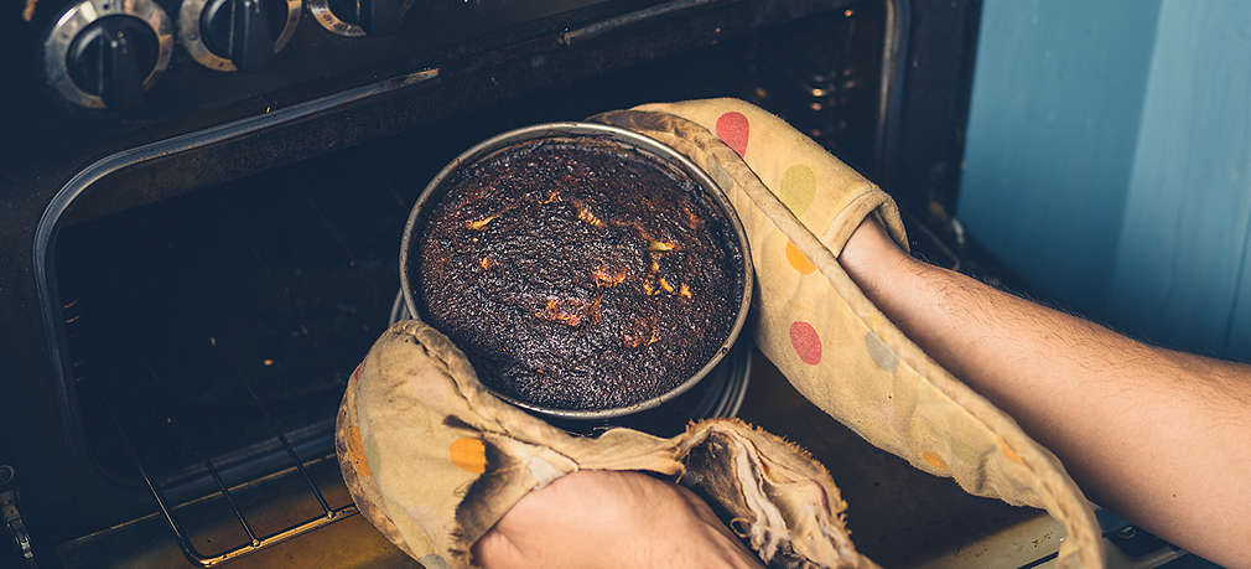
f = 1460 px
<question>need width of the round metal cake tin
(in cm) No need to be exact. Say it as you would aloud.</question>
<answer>Twenty centimetres.</answer>
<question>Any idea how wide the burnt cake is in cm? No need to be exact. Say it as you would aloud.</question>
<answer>Nineteen centimetres.</answer>
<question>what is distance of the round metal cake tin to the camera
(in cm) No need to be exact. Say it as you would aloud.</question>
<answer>Eighty-nine centimetres.</answer>
